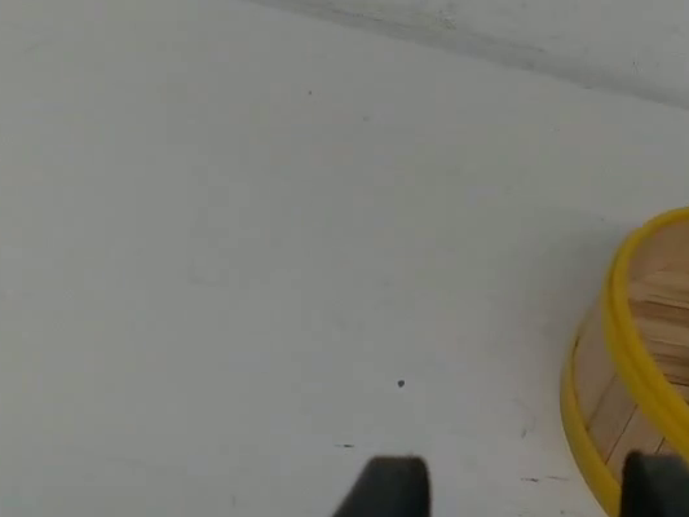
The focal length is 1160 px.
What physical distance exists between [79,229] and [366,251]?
133mm

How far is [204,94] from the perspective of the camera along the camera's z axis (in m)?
0.65

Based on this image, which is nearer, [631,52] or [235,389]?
[235,389]

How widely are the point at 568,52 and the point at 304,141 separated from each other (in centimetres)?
22.8

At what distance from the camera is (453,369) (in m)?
0.52

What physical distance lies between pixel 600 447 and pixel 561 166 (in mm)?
251

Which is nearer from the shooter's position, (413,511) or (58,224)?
(413,511)

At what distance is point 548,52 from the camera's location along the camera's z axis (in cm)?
76.9

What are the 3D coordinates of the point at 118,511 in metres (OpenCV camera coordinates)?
(-0.078, 0.088, 0.424)

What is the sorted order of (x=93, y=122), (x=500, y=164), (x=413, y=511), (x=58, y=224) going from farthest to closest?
(x=500, y=164) → (x=93, y=122) → (x=58, y=224) → (x=413, y=511)

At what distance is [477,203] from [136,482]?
270mm

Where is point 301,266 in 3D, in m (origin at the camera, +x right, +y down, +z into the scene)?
(-0.020, 0.004, 0.553)

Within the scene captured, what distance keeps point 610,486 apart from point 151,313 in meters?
0.20

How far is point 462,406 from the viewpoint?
505 millimetres

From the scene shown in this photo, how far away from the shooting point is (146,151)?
0.59 metres

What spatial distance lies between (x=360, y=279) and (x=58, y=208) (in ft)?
0.46

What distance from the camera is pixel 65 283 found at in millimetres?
508

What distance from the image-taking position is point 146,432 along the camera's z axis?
455 millimetres

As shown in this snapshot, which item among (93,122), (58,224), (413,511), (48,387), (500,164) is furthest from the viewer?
(500,164)

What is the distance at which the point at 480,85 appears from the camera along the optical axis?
0.74 metres

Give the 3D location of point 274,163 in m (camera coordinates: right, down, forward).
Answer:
(-0.036, -0.049, 0.614)

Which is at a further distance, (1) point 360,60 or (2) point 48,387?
(1) point 360,60

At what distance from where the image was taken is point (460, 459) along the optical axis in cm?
48.0
